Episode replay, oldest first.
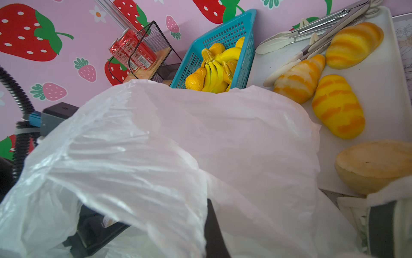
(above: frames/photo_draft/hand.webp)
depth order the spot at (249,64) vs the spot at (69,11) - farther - the spot at (69,11)
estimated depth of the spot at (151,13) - 607 millimeters
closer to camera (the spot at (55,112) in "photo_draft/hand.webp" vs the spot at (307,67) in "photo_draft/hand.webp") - the spot at (55,112) in "photo_draft/hand.webp"
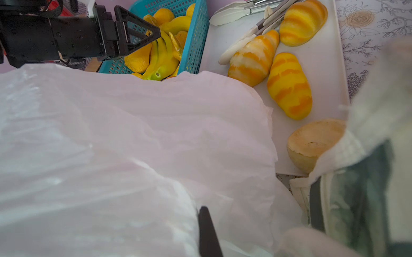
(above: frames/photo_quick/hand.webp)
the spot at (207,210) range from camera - 91 millimeters
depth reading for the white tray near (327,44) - 318 millimeters
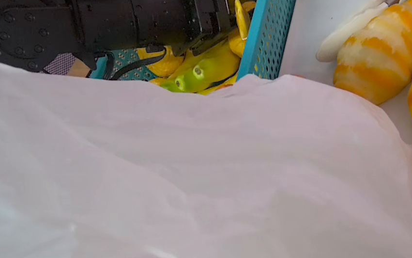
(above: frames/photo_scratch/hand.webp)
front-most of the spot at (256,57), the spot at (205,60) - the spot at (256,57)
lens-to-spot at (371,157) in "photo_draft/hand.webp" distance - 176 millimeters
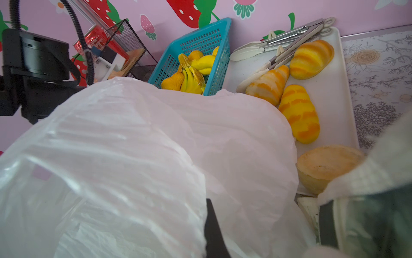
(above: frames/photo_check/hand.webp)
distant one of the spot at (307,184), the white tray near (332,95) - the white tray near (332,95)
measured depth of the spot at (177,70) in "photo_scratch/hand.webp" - 448 millimeters
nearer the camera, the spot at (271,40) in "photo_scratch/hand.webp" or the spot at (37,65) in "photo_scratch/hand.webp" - the spot at (37,65) in "photo_scratch/hand.webp"
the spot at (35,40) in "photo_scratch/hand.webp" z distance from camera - 310 millimeters
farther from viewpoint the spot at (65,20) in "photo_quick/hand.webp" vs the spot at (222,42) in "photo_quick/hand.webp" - the spot at (222,42) in "photo_quick/hand.webp"
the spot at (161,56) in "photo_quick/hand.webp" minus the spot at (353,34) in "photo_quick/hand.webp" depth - 138 millimeters
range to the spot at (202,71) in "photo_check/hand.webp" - 481 millimeters
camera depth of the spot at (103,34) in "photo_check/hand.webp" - 408 millimeters
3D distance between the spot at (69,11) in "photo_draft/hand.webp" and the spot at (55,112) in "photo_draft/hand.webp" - 743 millimeters
